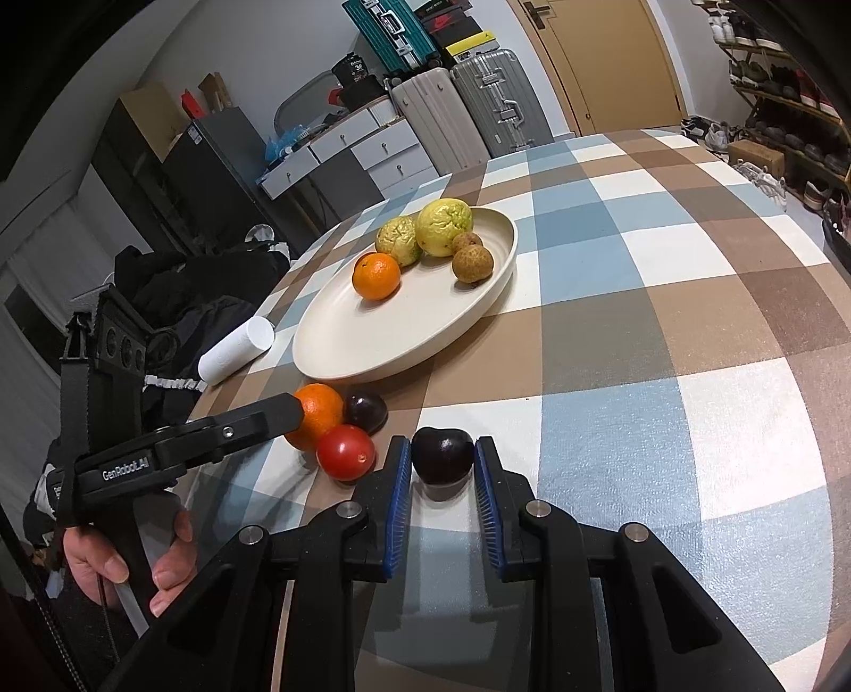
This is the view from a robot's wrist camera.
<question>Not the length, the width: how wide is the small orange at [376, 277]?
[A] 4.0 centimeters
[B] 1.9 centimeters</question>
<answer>A</answer>
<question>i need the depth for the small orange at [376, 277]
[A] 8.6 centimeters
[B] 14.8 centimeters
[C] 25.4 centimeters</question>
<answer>C</answer>
